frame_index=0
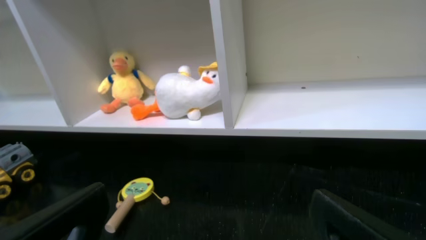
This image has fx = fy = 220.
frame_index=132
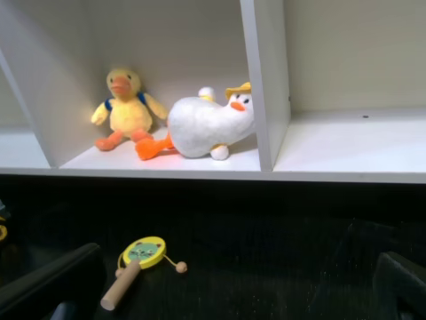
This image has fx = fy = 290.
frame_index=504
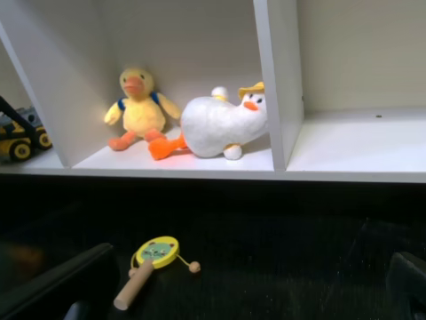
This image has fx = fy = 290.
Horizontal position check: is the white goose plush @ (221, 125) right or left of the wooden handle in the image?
right
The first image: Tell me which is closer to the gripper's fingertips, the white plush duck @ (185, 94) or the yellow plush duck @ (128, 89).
the white plush duck
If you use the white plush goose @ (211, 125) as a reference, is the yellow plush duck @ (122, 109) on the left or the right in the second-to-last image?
left
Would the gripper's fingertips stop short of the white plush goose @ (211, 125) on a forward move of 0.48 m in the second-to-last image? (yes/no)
no
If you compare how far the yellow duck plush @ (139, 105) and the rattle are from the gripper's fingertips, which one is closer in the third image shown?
the rattle
